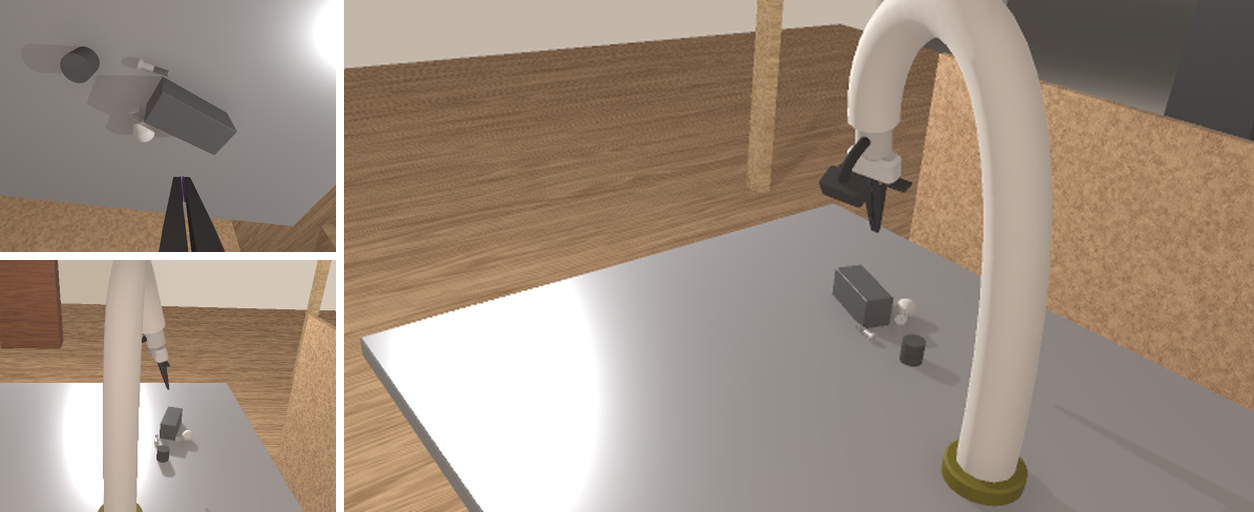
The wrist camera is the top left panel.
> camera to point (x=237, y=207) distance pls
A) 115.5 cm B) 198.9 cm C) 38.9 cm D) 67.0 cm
C) 38.9 cm
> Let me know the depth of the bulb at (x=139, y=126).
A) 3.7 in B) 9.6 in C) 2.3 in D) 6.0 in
B) 9.6 in
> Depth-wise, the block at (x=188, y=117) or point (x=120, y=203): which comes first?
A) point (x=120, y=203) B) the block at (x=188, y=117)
B) the block at (x=188, y=117)
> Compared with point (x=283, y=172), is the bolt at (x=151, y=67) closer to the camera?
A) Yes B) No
A) Yes
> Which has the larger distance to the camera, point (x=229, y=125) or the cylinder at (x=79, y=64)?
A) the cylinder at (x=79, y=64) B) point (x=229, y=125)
B) point (x=229, y=125)
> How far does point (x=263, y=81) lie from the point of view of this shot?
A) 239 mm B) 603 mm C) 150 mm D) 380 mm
A) 239 mm
